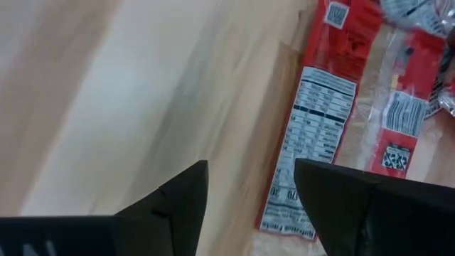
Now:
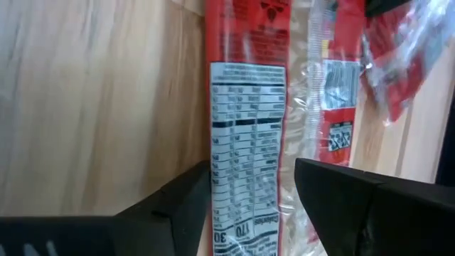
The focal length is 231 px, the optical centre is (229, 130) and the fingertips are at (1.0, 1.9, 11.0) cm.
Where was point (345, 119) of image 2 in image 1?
[404, 145]
